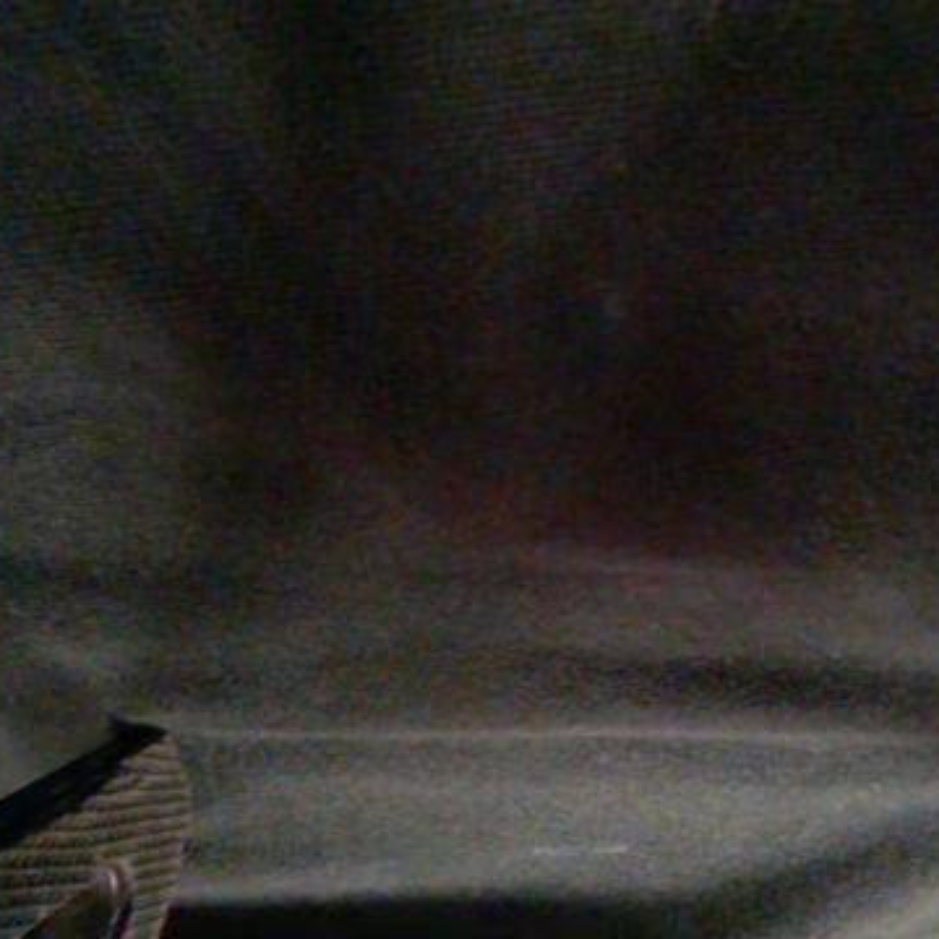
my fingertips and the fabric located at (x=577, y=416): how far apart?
about 44mm
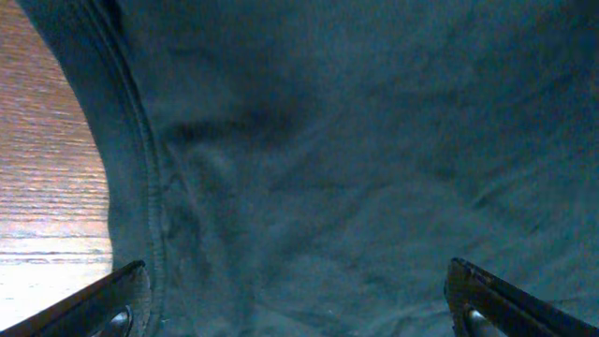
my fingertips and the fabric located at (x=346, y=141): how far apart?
about 76mm
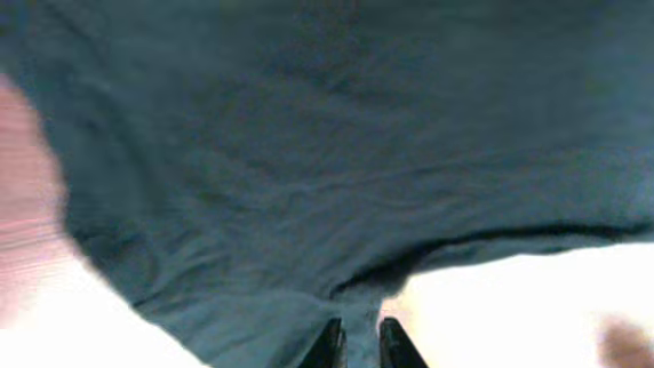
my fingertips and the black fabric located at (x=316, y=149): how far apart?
about 197mm
